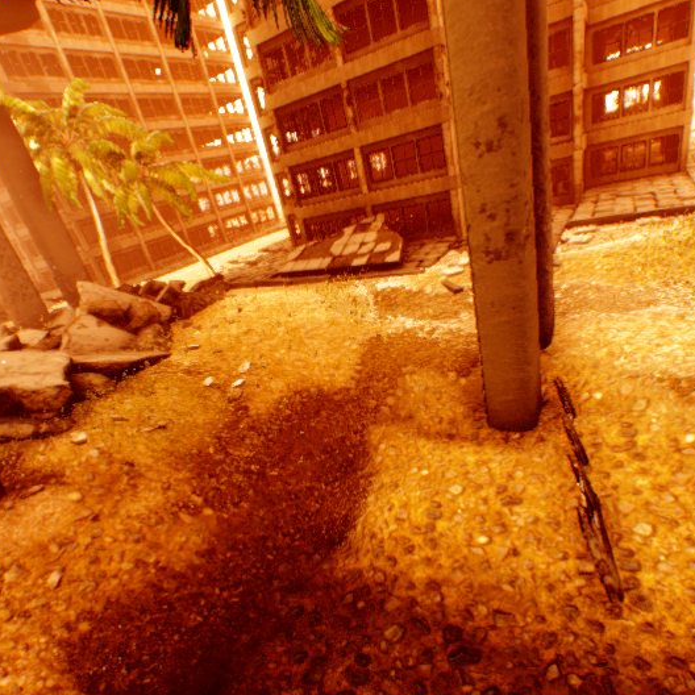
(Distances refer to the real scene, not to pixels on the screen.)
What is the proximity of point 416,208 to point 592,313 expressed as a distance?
90.3ft

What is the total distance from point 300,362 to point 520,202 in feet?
23.9

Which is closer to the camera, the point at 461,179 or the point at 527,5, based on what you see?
the point at 461,179

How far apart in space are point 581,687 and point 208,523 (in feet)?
21.8

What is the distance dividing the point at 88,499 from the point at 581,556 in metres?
9.10

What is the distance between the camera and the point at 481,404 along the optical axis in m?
11.6

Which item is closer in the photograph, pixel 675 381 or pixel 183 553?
pixel 183 553

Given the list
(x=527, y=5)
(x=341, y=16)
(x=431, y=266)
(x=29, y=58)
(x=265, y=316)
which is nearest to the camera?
(x=527, y=5)

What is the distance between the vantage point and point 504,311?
29.8 feet

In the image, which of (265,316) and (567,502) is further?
(265,316)

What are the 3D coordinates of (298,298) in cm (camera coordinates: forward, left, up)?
(1750, 205, 198)

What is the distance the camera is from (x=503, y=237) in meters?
8.47

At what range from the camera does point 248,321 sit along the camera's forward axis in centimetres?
1508

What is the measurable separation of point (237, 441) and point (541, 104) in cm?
1051

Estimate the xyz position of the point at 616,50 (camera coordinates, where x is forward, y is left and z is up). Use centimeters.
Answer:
(3887, -2383, 2617)

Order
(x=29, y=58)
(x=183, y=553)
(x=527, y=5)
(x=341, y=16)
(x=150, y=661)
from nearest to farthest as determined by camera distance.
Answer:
(x=150, y=661)
(x=183, y=553)
(x=527, y=5)
(x=341, y=16)
(x=29, y=58)

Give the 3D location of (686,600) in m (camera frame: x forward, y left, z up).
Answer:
(6.03, -4.98, -3.74)

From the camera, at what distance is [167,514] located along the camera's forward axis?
817 cm

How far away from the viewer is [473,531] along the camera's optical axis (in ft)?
26.3

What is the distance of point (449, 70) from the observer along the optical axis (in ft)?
25.7

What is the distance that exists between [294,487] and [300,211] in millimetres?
20508

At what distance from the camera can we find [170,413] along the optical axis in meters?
10.2

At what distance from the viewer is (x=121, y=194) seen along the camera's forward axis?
21018mm
